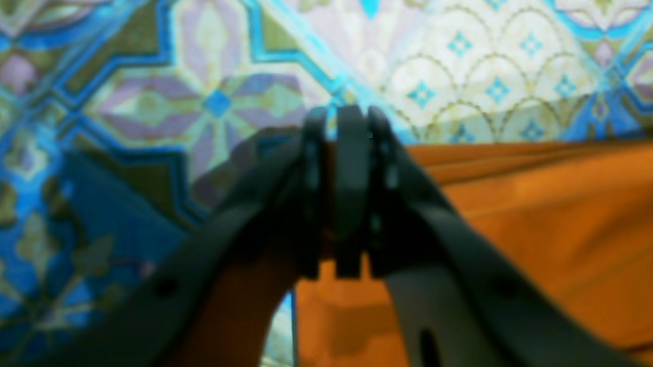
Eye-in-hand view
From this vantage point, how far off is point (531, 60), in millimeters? 181 millimeters
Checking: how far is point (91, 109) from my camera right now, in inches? 5.4 inches
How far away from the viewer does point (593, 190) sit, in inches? 7.3 inches
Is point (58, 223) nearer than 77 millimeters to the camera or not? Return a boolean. False
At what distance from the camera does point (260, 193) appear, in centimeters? 8.8 centimeters
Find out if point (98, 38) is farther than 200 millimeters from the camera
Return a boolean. False
